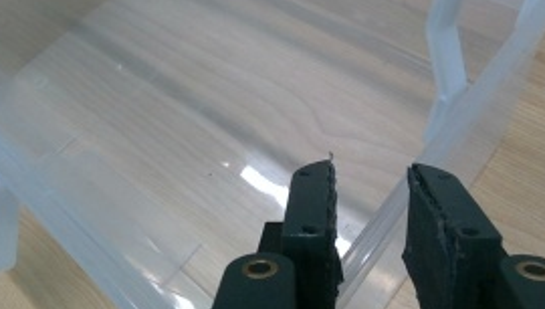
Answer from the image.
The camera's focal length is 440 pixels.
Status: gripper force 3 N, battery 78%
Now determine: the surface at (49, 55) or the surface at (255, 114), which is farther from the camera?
The surface at (49, 55).

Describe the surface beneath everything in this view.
It is a light wood-grain surface.

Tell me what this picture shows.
A black two-jaw gripper hangs over an empty-looking clear plastic container with pale handles, set on a light wood-grain surface.

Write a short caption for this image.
Gripper above a clear plastic bin

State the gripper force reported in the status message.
The reported gripper force is 3 N.

